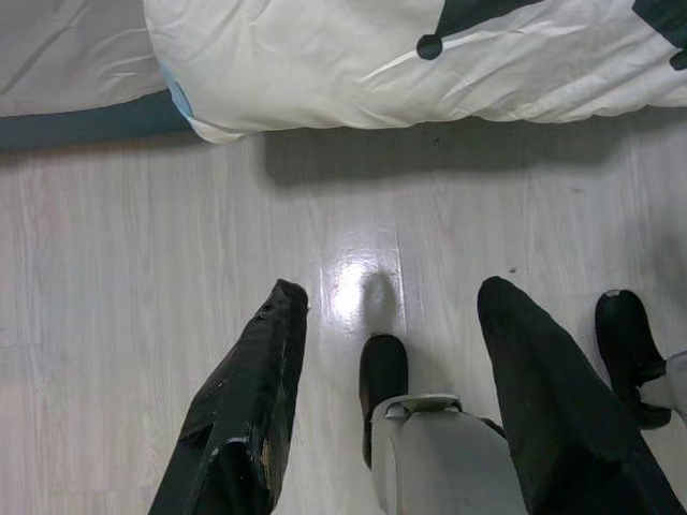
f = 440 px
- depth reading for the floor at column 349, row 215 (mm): 653
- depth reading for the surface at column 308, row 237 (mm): 655
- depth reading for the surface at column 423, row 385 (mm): 637
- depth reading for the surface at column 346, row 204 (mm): 653
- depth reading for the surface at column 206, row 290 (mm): 659
